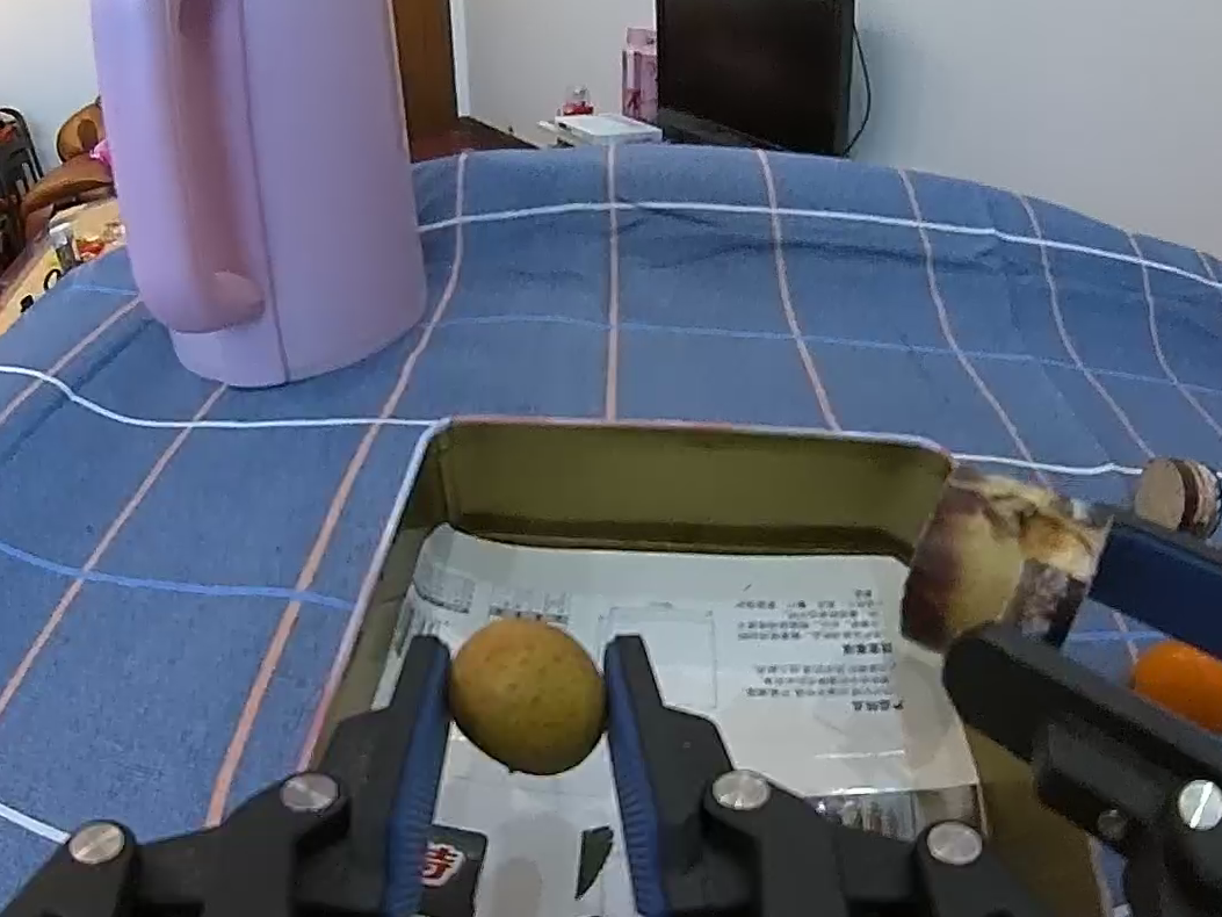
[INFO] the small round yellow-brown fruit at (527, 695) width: 2.6 centimeters
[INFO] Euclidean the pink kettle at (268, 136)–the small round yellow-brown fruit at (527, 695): 23.8 centimeters
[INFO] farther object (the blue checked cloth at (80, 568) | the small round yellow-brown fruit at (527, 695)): the blue checked cloth
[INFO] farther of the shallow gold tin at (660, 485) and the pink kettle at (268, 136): the pink kettle
